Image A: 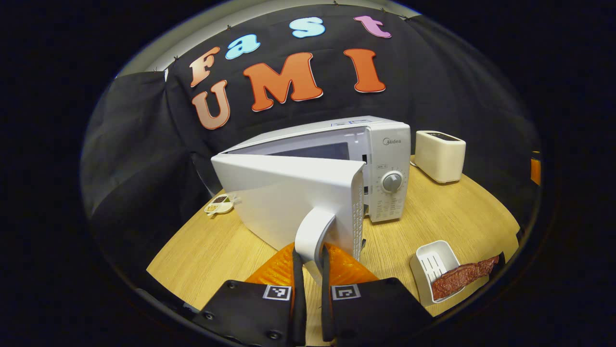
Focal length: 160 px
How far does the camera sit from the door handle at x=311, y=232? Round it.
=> around 11 cm
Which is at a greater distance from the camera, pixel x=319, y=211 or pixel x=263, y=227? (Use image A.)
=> pixel x=263, y=227
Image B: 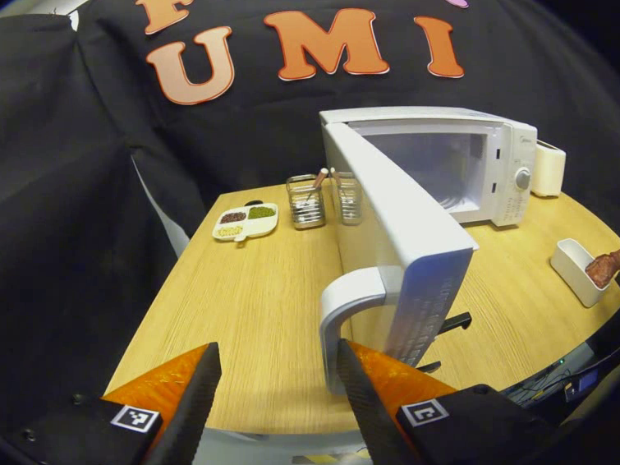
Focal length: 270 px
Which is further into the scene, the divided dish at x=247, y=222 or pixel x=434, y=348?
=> the divided dish at x=247, y=222
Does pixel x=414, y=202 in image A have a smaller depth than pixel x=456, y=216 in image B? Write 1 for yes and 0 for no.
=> 1
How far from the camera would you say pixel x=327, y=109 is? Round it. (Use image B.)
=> around 78 cm
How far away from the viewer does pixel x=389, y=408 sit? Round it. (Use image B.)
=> around 7 cm
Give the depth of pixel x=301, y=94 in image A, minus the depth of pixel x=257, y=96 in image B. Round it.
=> -12 cm
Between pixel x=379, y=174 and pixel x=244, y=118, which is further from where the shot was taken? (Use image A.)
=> pixel x=244, y=118
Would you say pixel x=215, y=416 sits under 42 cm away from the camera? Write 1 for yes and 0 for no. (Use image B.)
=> 1
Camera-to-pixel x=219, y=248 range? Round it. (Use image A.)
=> around 33 cm
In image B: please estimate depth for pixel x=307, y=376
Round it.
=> around 27 cm
